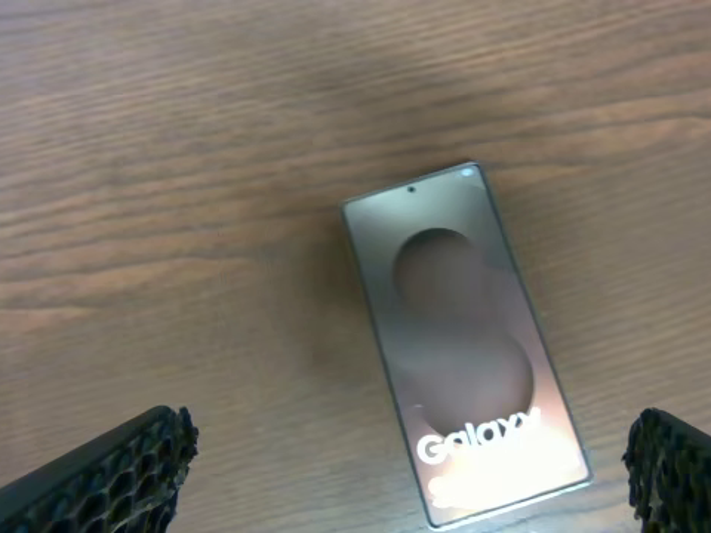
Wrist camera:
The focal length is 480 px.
**How far ahead of the fingertips, along the approach axis, is the phone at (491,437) (centimetres)?**
9.4 cm

**Estimate the left/right move needed to align the gripper with the phone. (in centimetres)**
right: 3.8 cm

